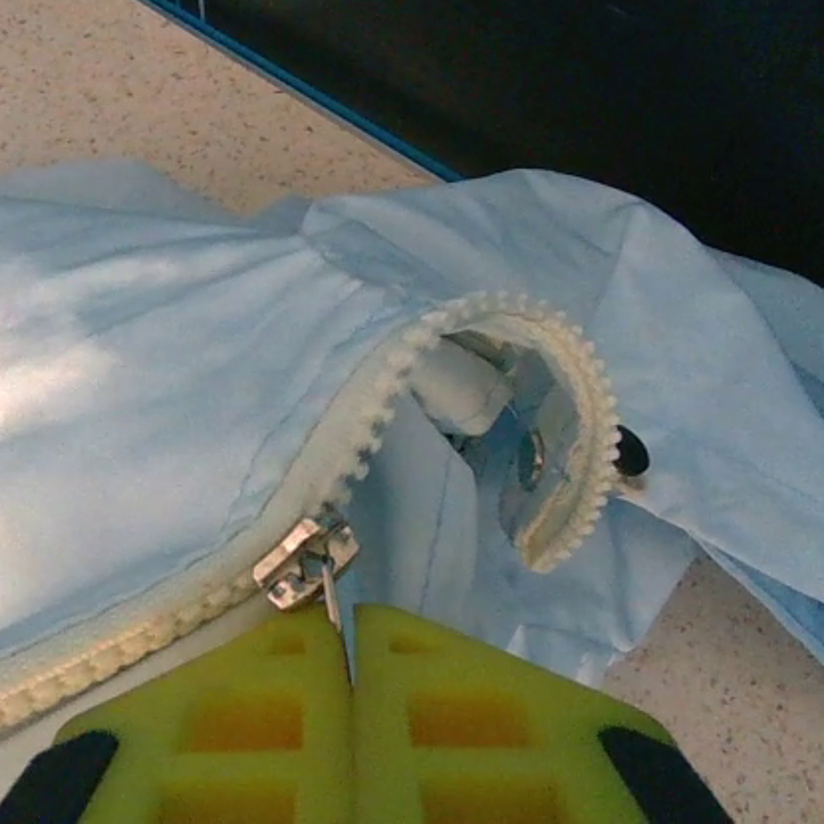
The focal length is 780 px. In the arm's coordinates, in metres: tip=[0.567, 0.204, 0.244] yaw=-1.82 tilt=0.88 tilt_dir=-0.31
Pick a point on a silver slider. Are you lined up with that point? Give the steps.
Silver slider: pixel (298, 566)
Spot straight below the gripper: (314, 684)
Gap right in the picture ≈ -0.007 m
Gap up in the picture ≈ 0.008 m
Picture right, in the arm's axes = (cos(yaw), sin(yaw)) = (cos(-1.82), sin(-1.82)) = (-0.247, -0.969)
Picture up, in the arm's axes = (-sin(yaw), cos(yaw)) = (0.969, -0.247)
Move = gap right · picture right + gap up · picture up = -0.007 · (-0.247, -0.969) + 0.008 · (0.969, -0.247) = (0.009, 0.005) m
Target = tip + move = (0.567, 0.204) + (0.009, 0.005) = (0.576, 0.209) m
Distance to move = √(0.009² + 0.005²) = 0.010 m
Lined up (within 0.02 m)? 0.010 < 0.02, so yes
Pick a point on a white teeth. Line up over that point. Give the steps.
White teeth: pixel (104, 656)
Spot straight below the gripper: (314, 684)
Gap right in the picture ≈ -0.030 m
Gap up in the picture ≈ -0.001 m
Picture right, in the arm's axes = (cos(yaw), sin(yaw)) = (cos(-1.82), sin(-1.82)) = (-0.247, -0.969)
Picture up, in the arm's axes = (-sin(yaw), cos(yaw)) = (0.969, -0.247)
Move = gap right · picture right + gap up · picture up = -0.030 · (-0.247, -0.969) + (-0.001) · (0.969, -0.247) = (0.006, 0.029) m
Target = tip + move = (0.567, 0.204) + (0.006, 0.029) = (0.573, 0.233) m
Distance to move = √(0.006² + 0.029²) = 0.030 m
Lined up to begin with (within 0.02 m)? 0.030 ≥ 0.02, so no
